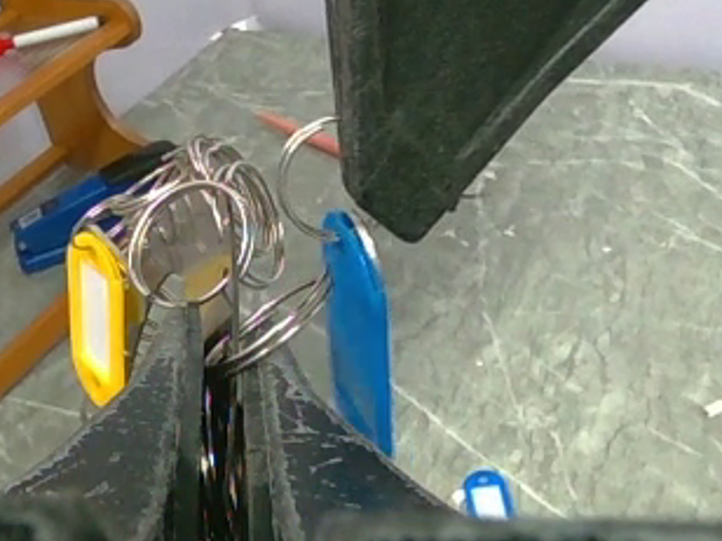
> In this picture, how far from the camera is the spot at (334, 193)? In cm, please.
74.3 centimetres
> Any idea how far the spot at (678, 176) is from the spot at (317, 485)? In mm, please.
663 millimetres
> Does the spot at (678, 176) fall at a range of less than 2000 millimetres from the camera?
Yes
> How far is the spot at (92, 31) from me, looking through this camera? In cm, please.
67.1 centimetres
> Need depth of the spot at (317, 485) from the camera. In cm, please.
8.5 centimetres
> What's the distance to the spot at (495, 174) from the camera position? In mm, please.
727 millimetres
